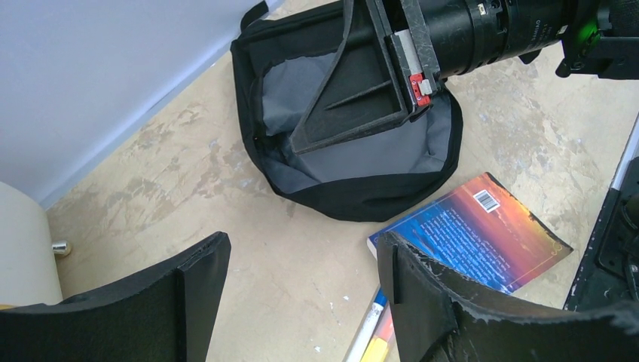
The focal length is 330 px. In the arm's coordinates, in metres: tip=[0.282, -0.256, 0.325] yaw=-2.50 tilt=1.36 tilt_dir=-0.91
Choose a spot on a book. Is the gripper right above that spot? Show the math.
Book: pixel (475, 230)
Where the gripper would land: (337, 323)
Error right in the picture ≈ 0.185 m
Error up in the picture ≈ 0.108 m
Picture right, in the arm's axes = (cos(yaw), sin(yaw)) = (cos(-2.50), sin(-2.50)) = (-0.801, -0.598)
Picture up, in the arm's axes = (-sin(yaw), cos(yaw)) = (0.598, -0.801)
Move = error right * picture right + error up * picture up = 0.185 * (-0.801, -0.598) + 0.108 * (0.598, -0.801) = (-0.084, -0.197) m
Goal = tip + move = (0.282, -0.256) + (-0.084, -0.197) = (0.198, -0.453) m
Distance to move = sqrt((-0.084)^2 + (-0.197)^2) = 0.214 m
Lined up (within 0.02 m)? 0.214 >= 0.02, so no
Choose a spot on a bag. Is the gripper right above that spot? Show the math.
Bag: pixel (362, 179)
Where the gripper would land: (337, 323)
Error right in the picture ≈ 0.040 m
Error up in the picture ≈ 0.169 m
Picture right, in the arm's axes = (cos(yaw), sin(yaw)) = (cos(-2.50), sin(-2.50)) = (-0.801, -0.598)
Picture up, in the arm's axes = (-sin(yaw), cos(yaw)) = (0.598, -0.801)
Move = error right * picture right + error up * picture up = 0.040 * (-0.801, -0.598) + 0.169 * (0.598, -0.801) = (0.069, -0.159) m
Goal = tip + move = (0.282, -0.256) + (0.069, -0.159) = (0.351, -0.415) m
Distance to move = sqrt(0.069^2 + (-0.159)^2) = 0.173 m
Lined up (within 0.02 m)? 0.173 >= 0.02, so no
